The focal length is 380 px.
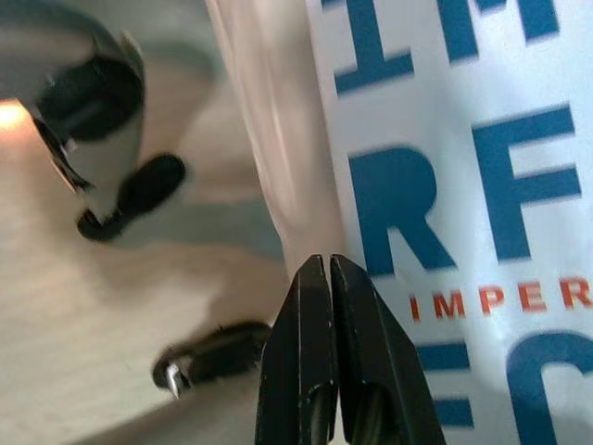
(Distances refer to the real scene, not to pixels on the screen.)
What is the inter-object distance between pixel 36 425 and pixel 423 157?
0.77 meters

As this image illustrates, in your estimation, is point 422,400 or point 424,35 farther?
point 424,35

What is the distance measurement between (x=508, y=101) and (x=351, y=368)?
0.251 feet

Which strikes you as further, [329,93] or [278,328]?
[329,93]

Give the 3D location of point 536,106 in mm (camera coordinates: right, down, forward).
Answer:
(60, -29, 94)

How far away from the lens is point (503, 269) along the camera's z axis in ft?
0.32

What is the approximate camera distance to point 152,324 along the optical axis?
1.966ft

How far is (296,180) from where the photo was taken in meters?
0.13

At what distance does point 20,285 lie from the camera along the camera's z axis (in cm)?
62.7

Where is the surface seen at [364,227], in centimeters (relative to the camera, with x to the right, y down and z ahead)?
(1.9, 0.2, 10.7)

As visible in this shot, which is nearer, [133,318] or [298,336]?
[298,336]

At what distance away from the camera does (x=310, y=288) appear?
0.09 metres

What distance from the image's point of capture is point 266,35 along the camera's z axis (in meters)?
0.13

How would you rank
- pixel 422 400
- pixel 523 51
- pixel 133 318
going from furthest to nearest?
pixel 133 318, pixel 523 51, pixel 422 400

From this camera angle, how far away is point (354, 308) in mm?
81

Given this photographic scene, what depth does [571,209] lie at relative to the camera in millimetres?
92

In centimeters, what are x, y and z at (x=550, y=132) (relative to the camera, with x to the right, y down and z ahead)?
(6.3, -2.2, 9.3)

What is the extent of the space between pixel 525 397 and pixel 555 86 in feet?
0.25

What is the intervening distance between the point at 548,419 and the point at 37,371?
0.74 m

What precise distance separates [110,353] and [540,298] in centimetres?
65.0

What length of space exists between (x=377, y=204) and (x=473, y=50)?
0.05 meters

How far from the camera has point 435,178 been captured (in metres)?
0.10

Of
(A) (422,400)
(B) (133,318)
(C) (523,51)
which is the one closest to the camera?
(A) (422,400)
